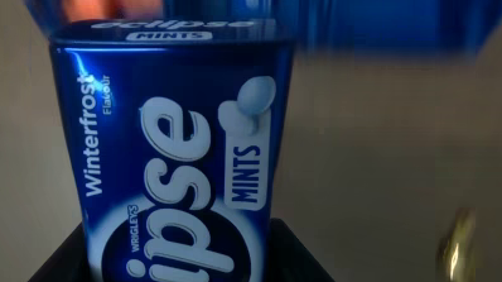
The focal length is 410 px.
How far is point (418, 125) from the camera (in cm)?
30.5
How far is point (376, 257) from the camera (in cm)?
29.5
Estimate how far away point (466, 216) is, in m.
0.292
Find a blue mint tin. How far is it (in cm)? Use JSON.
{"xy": [172, 85], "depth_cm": 6.1}
